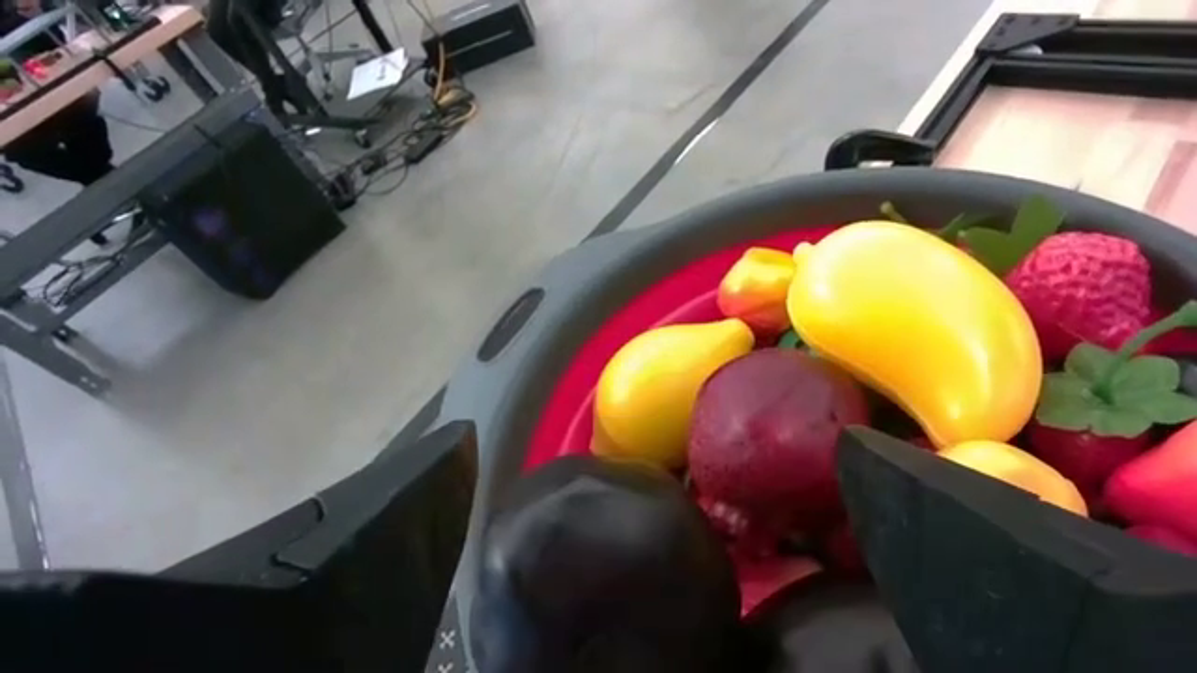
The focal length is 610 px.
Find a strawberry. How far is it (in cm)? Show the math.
Location: (1083, 290)
Opposite edges: (1058, 234), (1113, 346)
Apparent span = √((1113 - 1058)² + (346 - 234)²) = 125 px
Actual span ≈ 3.0 cm
Depth = focal length · actual span / apparent span = 610 · 3.0 / 125 = 14.6 cm
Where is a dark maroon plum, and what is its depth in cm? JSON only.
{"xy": [603, 559], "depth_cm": 11.0}
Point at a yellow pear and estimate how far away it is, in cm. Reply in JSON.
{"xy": [653, 382], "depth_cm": 18.2}
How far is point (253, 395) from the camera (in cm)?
201.3
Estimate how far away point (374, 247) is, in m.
2.33
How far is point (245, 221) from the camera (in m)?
2.19
